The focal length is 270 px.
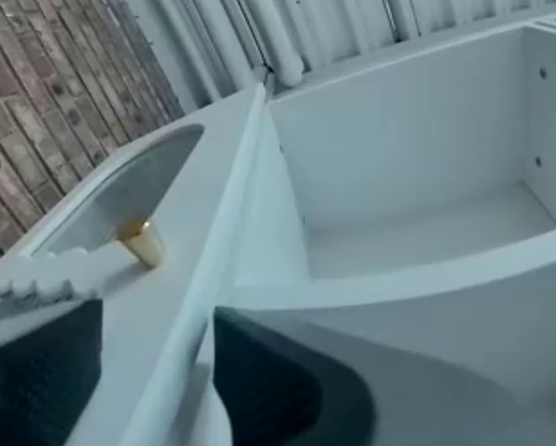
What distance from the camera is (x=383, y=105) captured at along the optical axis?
364 mm

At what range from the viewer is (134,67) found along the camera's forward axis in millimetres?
685

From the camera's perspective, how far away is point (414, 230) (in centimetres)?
44.0

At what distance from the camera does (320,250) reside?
1.501 ft

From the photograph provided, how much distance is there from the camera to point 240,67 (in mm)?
829

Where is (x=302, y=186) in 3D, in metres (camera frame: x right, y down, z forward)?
(0.038, -0.055, 0.439)

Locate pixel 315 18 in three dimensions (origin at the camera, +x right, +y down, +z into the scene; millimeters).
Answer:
(230, -866, 1061)

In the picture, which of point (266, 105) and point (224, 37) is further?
point (224, 37)

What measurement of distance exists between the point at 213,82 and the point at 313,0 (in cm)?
61.6

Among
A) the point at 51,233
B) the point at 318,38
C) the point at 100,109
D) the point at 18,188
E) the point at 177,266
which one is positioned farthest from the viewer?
the point at 318,38

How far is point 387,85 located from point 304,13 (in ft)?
3.262

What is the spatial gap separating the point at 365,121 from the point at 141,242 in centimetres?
35.5

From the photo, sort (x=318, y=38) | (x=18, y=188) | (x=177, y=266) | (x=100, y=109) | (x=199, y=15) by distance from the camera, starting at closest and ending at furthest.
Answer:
(x=177, y=266) < (x=18, y=188) < (x=100, y=109) < (x=199, y=15) < (x=318, y=38)

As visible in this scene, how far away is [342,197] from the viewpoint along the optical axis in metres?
0.452

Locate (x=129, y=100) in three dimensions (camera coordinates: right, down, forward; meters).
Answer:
(-0.406, -0.352, 0.643)

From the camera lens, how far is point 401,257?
414mm

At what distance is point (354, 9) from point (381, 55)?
22.9 cm

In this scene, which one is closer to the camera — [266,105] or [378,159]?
[266,105]

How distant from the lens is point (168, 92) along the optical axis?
0.866 meters

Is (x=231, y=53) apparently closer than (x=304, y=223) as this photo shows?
No

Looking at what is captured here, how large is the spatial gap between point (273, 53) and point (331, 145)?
603 millimetres

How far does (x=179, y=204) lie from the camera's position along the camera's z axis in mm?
147

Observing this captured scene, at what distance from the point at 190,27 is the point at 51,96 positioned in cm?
59.0
